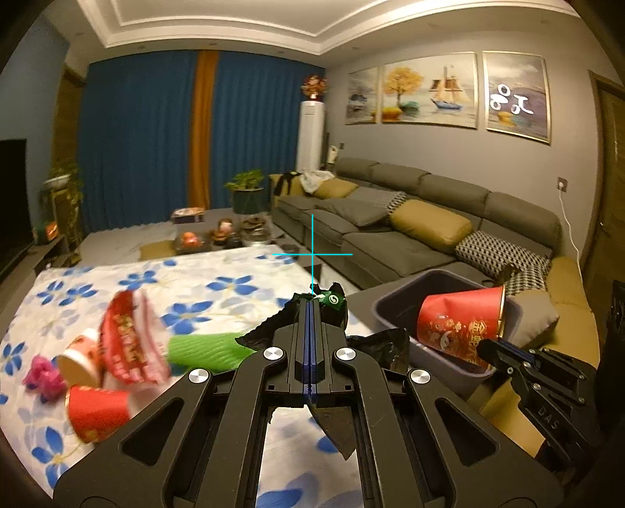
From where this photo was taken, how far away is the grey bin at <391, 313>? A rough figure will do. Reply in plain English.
The estimated depth of the grey bin at <391, 313> from the camera is 0.4 meters.
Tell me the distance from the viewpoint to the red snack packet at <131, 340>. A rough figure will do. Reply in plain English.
The red snack packet at <131, 340> is at a depth of 0.2 meters.
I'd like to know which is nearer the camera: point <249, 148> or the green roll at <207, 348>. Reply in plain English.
Of point <249, 148> and the green roll at <207, 348>, the lower depth value goes to the green roll at <207, 348>.
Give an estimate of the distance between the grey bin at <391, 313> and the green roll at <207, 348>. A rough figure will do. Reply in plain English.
The distance of the grey bin at <391, 313> from the green roll at <207, 348> is about 0.3 meters.
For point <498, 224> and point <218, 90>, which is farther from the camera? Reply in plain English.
Of the pair point <498, 224> and point <218, 90>, the one farther out is point <218, 90>.
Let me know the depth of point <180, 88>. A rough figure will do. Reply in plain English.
The camera sees point <180, 88> at a depth of 2.2 meters.
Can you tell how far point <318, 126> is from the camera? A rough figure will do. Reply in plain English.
The range from the camera to point <318, 126> is 3.0 meters.
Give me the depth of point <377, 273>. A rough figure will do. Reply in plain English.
In camera coordinates, point <377, 273> has a depth of 1.4 meters.
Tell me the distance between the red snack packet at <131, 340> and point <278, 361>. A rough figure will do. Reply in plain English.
The distance of the red snack packet at <131, 340> from point <278, 361> is about 0.3 meters.
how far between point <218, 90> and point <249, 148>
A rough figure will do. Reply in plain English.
A straight line from point <218, 90> to point <249, 148> would be 1.0 meters long.
